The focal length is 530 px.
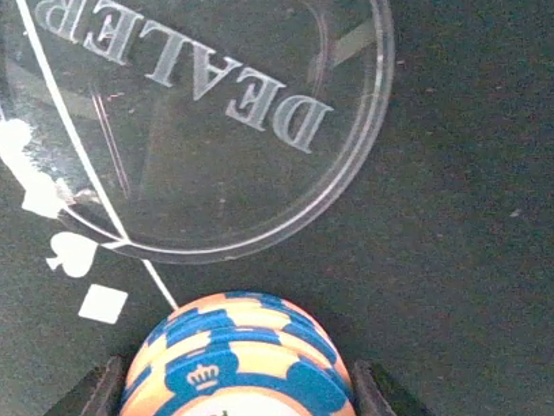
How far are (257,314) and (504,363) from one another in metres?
0.05

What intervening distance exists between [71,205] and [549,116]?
0.272 feet

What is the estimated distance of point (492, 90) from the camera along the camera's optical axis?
9.2 centimetres

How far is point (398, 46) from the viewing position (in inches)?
3.50

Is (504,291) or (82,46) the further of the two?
(504,291)

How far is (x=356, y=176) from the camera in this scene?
0.305 feet

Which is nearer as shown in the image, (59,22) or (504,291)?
(59,22)

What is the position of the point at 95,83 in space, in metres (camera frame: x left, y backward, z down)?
(0.029, -0.084, -0.020)

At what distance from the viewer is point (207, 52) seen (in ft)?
0.28

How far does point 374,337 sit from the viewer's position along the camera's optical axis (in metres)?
0.10

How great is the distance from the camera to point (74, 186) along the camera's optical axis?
8.8cm

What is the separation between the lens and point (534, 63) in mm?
92

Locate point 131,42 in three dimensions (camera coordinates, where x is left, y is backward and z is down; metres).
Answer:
(0.023, -0.083, -0.026)

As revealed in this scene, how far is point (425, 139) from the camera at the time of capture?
0.306ft

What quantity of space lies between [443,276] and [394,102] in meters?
0.03

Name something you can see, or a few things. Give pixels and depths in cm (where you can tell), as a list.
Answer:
- round black mat (497, 152): 9.5 cm
- clear round dealer button (185, 71)

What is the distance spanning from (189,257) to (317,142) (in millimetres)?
30
